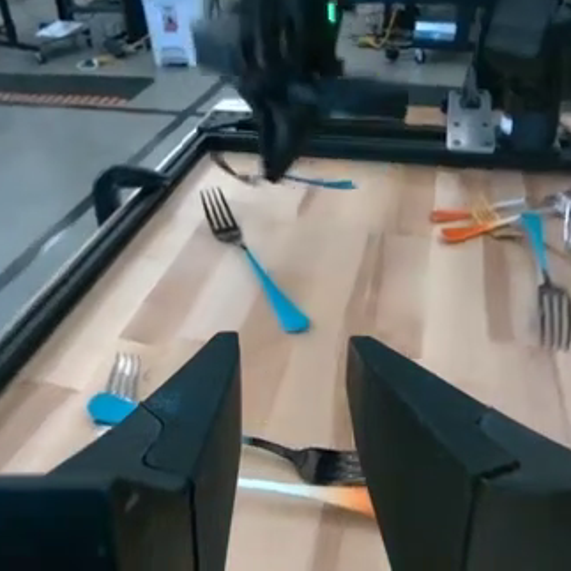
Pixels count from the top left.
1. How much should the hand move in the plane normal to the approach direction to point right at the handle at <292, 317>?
1.0 inches right, 5.4 inches down.
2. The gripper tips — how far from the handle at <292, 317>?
13.0 inches.
